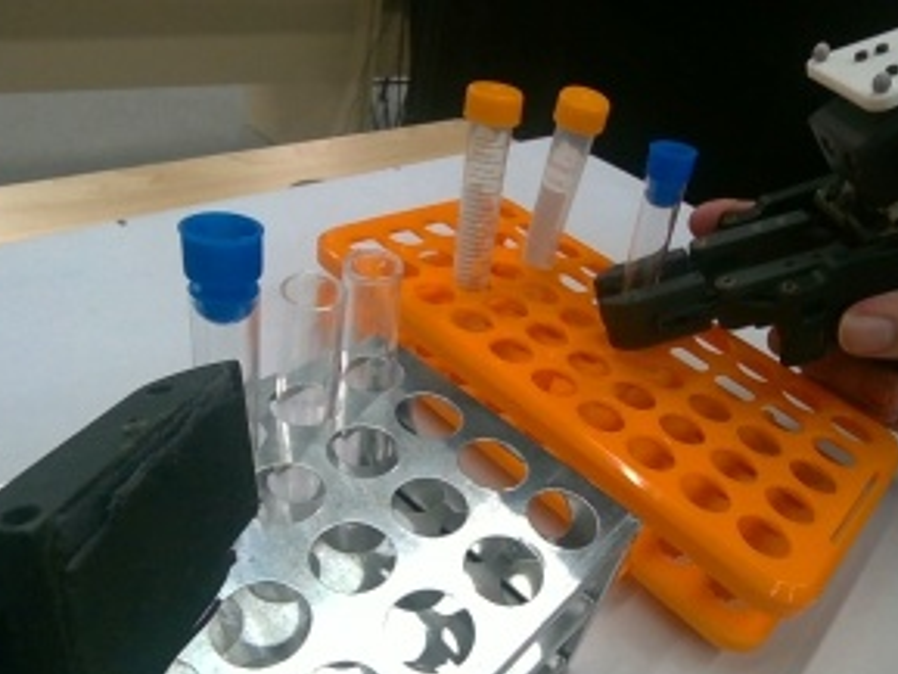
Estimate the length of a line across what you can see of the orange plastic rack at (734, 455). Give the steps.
Physical span ~ 24.3 cm
Opposite edges: (335, 227), (837, 562)
Span in the image = sqrt((837 - 335)**2 + (562 - 227)**2) = 604 px
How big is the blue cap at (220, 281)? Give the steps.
Physical span ~ 2.3 cm
Opposite edges: (220, 212), (220, 321)
Span in the image = 321 - 212 = 109 px
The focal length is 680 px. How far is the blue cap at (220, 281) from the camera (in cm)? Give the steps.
Distance = focal length * physical span / span in the image = 680 * 2.3 / 109 = 14.3 cm
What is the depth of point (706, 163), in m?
1.174
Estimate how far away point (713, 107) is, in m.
1.136
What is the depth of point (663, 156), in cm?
24.1
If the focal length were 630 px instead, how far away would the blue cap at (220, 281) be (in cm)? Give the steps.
Distance = focal length * physical span / span in the image = 630 * 2.3 / 109 = 13.3 cm
